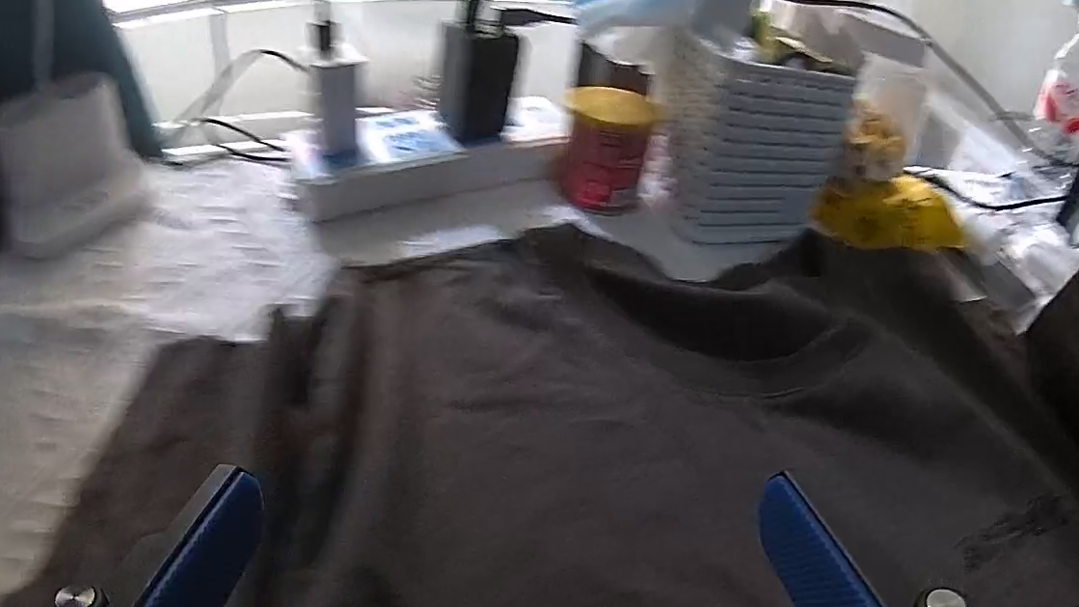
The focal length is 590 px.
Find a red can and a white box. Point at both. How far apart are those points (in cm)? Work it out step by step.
Red can: at (604, 149), depth ≈ 32.0 cm
White box: at (381, 159), depth ≈ 31.9 cm
Offset in the image plane ≈ 12.4 cm
Depth offset = 32.0 − 31.9 = 0.1 cm
Distance = √(offset in the image plane² + depth offset²) = √(12.4² + 0.1²) = 12.4 cm
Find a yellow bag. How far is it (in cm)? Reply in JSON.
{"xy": [893, 213], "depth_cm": 31.4}
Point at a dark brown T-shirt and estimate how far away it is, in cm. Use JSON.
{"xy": [613, 487], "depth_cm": 20.4}
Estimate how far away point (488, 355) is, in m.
0.249
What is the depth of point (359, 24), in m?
1.526
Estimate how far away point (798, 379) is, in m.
0.241
